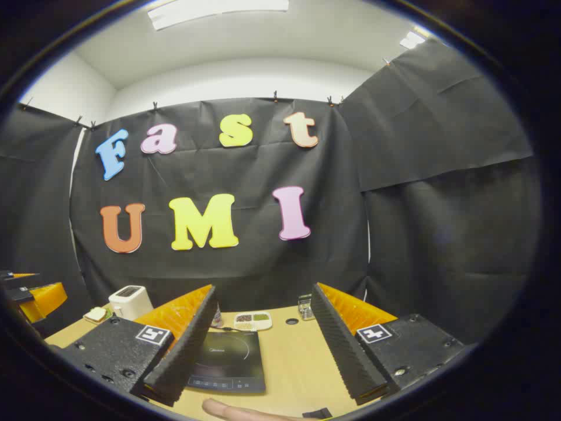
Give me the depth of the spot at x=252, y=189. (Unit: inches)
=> 39.0 inches
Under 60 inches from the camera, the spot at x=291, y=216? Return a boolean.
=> True
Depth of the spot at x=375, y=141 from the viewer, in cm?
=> 86.4 centimeters
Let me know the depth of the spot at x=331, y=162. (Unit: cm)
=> 105.7 centimeters
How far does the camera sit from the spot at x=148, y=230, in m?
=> 0.825 meters
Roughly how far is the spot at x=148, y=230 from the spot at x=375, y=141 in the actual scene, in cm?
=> 134.9 centimeters
